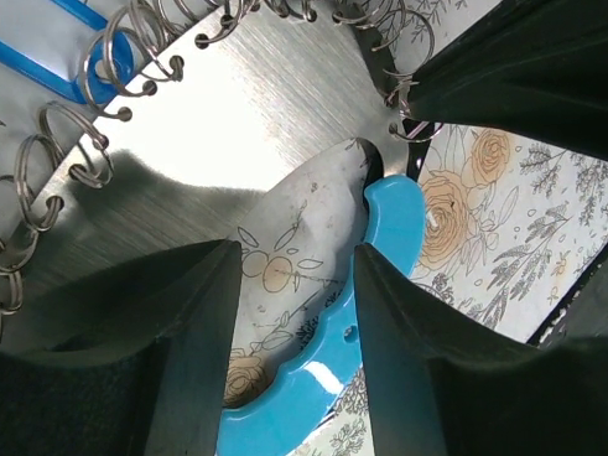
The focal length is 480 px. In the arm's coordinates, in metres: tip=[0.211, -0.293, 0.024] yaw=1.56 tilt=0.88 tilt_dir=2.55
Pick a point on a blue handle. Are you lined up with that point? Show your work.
Blue handle: pixel (260, 431)
Going straight down, the gripper lands at: (272, 240)
Error right in the picture ≈ -0.008 m
Error up in the picture ≈ -0.063 m
Picture right, in the arm's axes = (cos(yaw), sin(yaw)) = (cos(1.56), sin(1.56)) = (0.011, 1.000)
Picture up, in the arm's axes = (-sin(yaw), cos(yaw)) = (-1.000, 0.011)
Move = error right × picture right + error up × picture up = -0.008 × (0.011, 1.000) + (-0.063) × (-1.000, 0.011) = (0.063, -0.009) m
New position = tip + move = (0.211, -0.293) + (0.063, -0.009) = (0.274, -0.302) m
Length of the move = √(0.063² + (-0.009)²) = 0.064 m
Lined up (within 0.02 m)? 0.064 ≥ 0.02, so no
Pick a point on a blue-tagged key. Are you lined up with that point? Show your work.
Blue-tagged key: pixel (40, 29)
Going straight down, the gripper lands at: (272, 240)
Error right in the picture ≈ -0.064 m
Error up in the picture ≈ 0.061 m
Picture right, in the arm's axes = (cos(yaw), sin(yaw)) = (cos(1.56), sin(1.56)) = (0.011, 1.000)
Picture up, in the arm's axes = (-sin(yaw), cos(yaw)) = (-1.000, 0.011)
Move = error right × picture right + error up × picture up = -0.064 × (0.011, 1.000) + 0.061 × (-1.000, 0.011) = (-0.062, -0.063) m
New position = tip + move = (0.211, -0.293) + (-0.062, -0.063) = (0.149, -0.356) m
Length of the move = √((-0.062)² + (-0.063)²) = 0.088 m
Lined up (within 0.02 m)? 0.088 ≥ 0.02, so no
